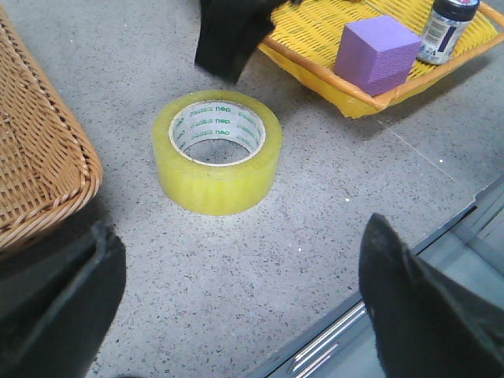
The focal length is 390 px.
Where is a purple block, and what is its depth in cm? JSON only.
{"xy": [377, 51], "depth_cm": 38.5}
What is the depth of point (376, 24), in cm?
41.9
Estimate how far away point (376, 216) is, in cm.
10.2
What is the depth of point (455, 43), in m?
0.475
